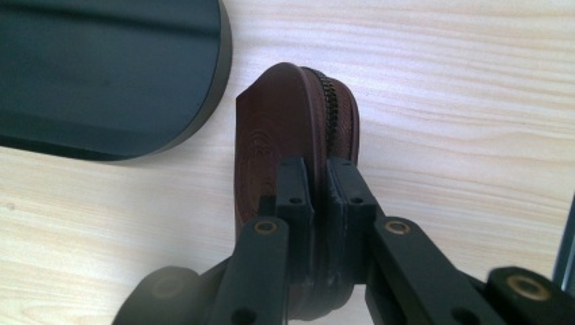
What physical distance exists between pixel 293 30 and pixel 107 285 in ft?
0.754

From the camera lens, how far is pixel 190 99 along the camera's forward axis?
0.663 ft

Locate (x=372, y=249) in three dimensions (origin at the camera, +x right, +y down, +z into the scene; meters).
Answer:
(0.022, 0.022, 0.075)

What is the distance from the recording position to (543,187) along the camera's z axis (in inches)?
7.93

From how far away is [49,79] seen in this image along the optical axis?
0.205 metres

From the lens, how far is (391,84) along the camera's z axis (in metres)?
0.197

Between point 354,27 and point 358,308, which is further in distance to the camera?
point 358,308

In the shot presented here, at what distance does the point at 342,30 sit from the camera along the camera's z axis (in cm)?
19.5

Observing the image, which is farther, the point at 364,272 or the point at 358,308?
the point at 358,308

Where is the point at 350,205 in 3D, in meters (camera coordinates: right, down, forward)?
(0.016, 0.011, 0.076)

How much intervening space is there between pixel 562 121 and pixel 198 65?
0.809 feet

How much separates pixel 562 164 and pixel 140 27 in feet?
0.986

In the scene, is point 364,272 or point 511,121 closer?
point 364,272

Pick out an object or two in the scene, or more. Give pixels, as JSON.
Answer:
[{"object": "brown pouch", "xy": [271, 142]}]

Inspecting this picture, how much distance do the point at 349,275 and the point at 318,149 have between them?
4.2 cm

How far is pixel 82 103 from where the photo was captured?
0.674ft

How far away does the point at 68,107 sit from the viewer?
20.6cm

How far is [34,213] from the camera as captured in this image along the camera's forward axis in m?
0.217
